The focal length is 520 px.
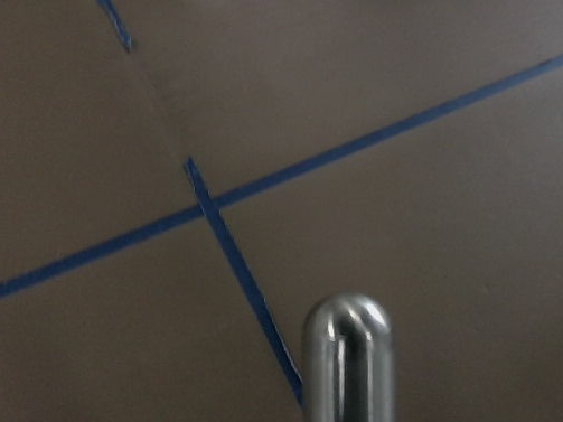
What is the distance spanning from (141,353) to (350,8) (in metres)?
0.315

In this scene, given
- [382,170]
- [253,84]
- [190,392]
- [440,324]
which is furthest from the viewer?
[253,84]

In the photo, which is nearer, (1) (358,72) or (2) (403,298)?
(2) (403,298)

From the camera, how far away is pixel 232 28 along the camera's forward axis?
0.419m

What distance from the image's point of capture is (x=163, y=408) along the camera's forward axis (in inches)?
11.94

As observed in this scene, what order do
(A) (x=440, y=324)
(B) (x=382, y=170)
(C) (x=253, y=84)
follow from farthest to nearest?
(C) (x=253, y=84)
(B) (x=382, y=170)
(A) (x=440, y=324)

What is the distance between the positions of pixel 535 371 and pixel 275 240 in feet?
0.613

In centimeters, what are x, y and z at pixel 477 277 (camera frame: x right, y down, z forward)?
(13.2, 4.5, 34.3)

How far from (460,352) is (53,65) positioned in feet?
1.153

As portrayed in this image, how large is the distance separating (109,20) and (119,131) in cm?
10.1

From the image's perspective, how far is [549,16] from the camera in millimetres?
445

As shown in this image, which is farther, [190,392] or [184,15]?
[184,15]

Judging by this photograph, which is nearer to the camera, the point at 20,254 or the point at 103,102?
the point at 20,254

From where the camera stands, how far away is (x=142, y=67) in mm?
399

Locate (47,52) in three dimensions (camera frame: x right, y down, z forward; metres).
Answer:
(-0.174, -0.118, 0.402)

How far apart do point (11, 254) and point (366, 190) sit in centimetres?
23.5

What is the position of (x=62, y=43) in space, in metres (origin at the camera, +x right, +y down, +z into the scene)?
(-0.165, -0.126, 0.406)

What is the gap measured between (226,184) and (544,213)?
228 mm

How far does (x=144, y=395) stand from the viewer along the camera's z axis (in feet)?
1.004

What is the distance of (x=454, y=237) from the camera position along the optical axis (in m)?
0.354

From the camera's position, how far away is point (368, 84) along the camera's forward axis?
403mm

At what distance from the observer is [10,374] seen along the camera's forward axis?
30.9 centimetres

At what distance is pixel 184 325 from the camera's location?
0.323 metres
